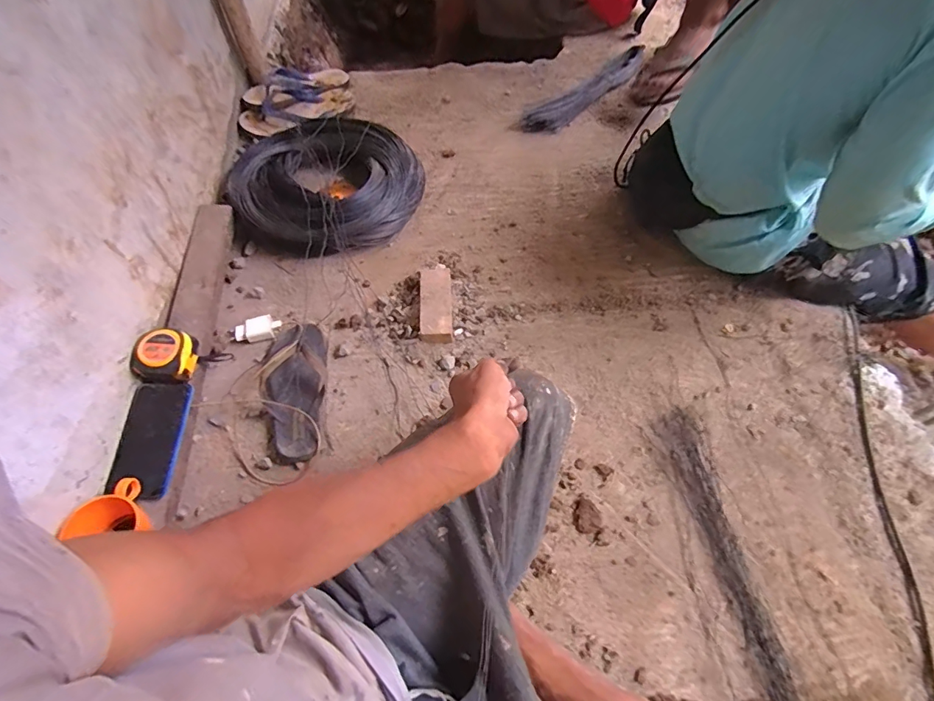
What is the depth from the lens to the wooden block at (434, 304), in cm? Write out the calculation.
Opposite edges: (436, 266), (436, 342)
Physical span across the view ~ 13.6 cm
Span in pixels = 342 - 266 = 76 px
Focal length ~ 440 px
Distance from the camera = focal length * physical span / span in pixels = 440 * 13.6 / 76 = 78.7 cm
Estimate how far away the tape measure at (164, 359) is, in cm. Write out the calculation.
Opposite edges: (130, 357), (199, 357)
Physical span across the view ~ 10.0 cm
Span in pixels = 199 - 130 = 69 px
Distance from the camera = focal length * physical span / span in pixels = 440 * 10.0 / 69 = 63.8 cm
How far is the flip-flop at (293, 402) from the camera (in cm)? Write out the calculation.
Opposite edges: (295, 325), (291, 464)
Physical span across the view ~ 22.2 cm
Span in pixels = sqrt((295 - 291)**2 + (464 - 325)**2) = 139 px
Distance from the camera = focal length * physical span / span in pixels = 440 * 22.2 / 139 = 70.3 cm
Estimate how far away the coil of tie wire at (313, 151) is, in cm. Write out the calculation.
Opposite edges: (224, 187), (425, 187)
Physical span across the view ~ 40.6 cm
Span in pixels = 425 - 224 = 201 px
Distance from the camera = focal length * physical span / span in pixels = 440 * 40.6 / 201 = 88.9 cm
